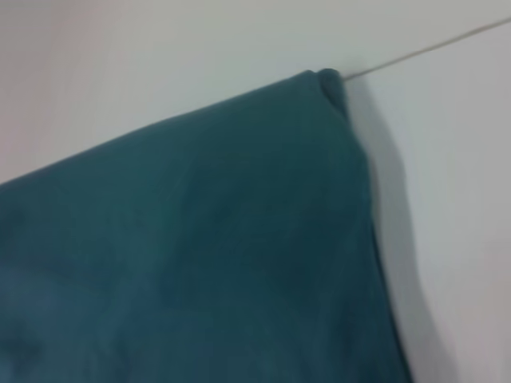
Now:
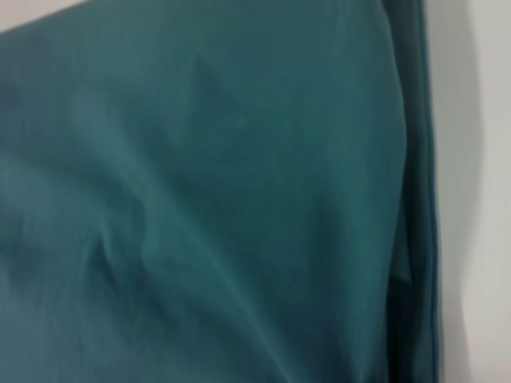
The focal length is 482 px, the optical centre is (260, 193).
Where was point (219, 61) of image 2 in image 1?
[170, 326]
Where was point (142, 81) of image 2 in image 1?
[96, 344]
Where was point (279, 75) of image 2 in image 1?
[225, 342]
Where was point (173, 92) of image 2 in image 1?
[126, 356]
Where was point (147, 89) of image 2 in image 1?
[100, 352]
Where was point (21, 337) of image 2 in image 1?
out of view
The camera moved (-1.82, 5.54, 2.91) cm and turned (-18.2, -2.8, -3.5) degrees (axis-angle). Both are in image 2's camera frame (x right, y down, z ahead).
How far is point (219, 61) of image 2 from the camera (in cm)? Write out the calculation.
Match in image 1: (170, 326)
Lens distortion: small
Corrected for the turn = (170, 326) rotated by (18.2, 2.8, 3.5) degrees = (194, 165)
Parallax in y = 165 - 61 = 104 px
Pixels from centre = 165 - 193 = -28 px
Depth = (focal length × move down - pixels from centre × move ahead) / parallax = (482 × 5.54 - (-28) × 2.91) / 104 = (2670.28 - (-81.48)) / 104 = 2751.76 / 104 = 26.5 cm
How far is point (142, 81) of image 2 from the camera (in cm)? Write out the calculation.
Match in image 1: (96, 344)
Lens distortion: small
Corrected for the turn = (96, 344) rotated by (18.2, 2.8, 3.5) degrees = (125, 176)
Parallax in y = 176 - 81 = 95 px
Pixels from centre = 176 - 193 = -17 px
Depth = (focal length × move down - pixels from centre × move ahead) / parallax = (482 × 5.54 - (-17) × 2.91) / 95 = (2670.28 - (-49.47)) / 95 = 2719.75 / 95 = 28.6 cm
